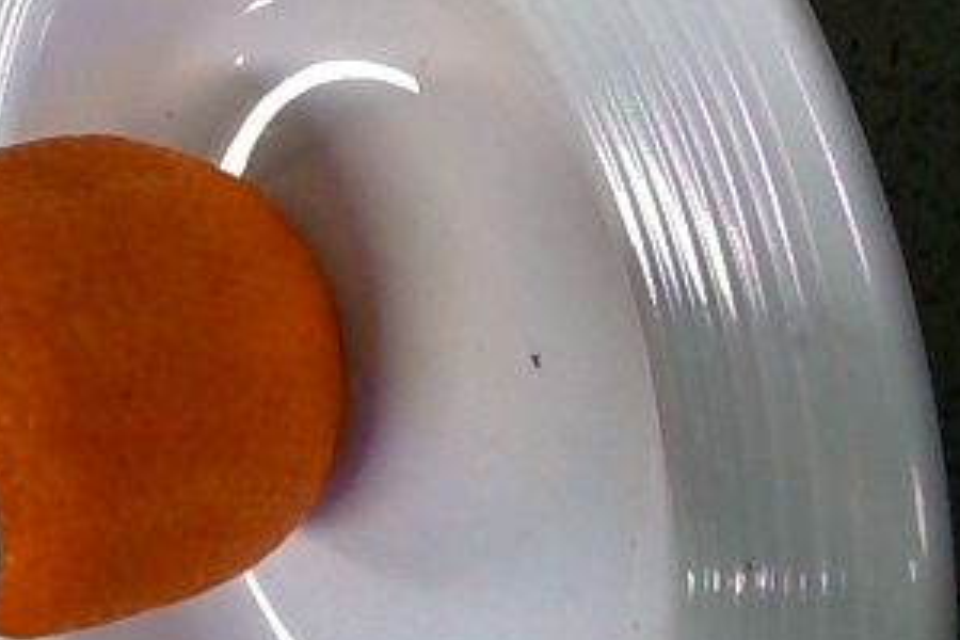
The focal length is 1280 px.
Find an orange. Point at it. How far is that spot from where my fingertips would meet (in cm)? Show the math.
Where the fingertips would meet: at (489, 499), depth ≈ 10.0 cm
Orange: at (84, 395), depth ≈ 15.8 cm
Forward = object depth - fingertip depth = 15.8 - 10.0 = 5.8 cm
Right of the fingertips ≈ -4.6 cm
Down from the fingertips ≈ 0.0 cm
Straight-line distance = √(forward² + right² + down²) = √(5.8² + (-4.6)² + 0.0²) = 7.4 cm
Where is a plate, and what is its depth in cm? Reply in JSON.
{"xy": [644, 168], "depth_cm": 11.5}
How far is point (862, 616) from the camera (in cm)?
10.0
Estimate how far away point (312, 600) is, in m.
0.206
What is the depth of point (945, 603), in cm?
9.4
